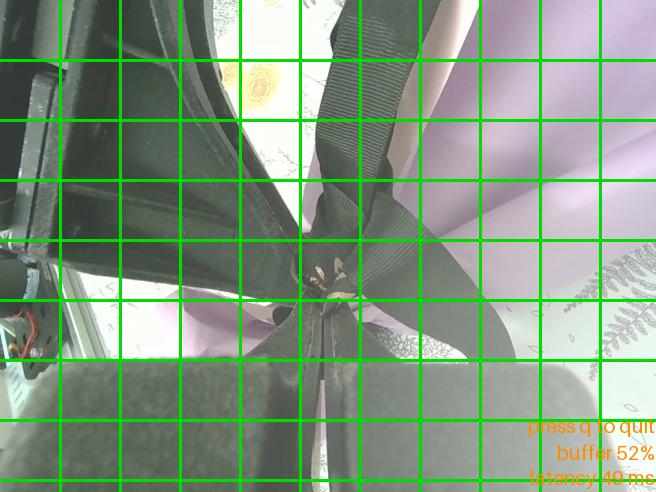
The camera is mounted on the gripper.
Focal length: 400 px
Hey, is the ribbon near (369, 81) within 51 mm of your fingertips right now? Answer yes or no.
No
